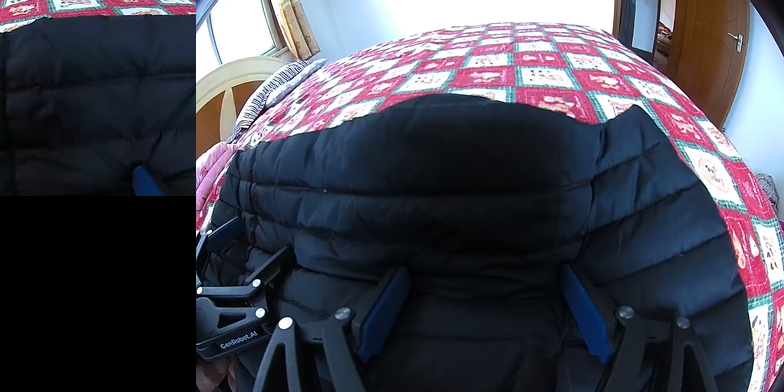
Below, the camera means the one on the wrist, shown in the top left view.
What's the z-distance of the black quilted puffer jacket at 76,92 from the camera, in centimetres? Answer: Its depth is about 9.8 cm.
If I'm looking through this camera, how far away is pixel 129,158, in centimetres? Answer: Maybe 10.4 cm.
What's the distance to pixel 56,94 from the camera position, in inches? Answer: Somewhere near 3.8 in.
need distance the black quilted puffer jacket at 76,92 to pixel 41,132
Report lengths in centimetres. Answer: I get 2.5 cm.
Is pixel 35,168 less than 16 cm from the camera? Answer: yes
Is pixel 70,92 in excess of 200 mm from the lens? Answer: no
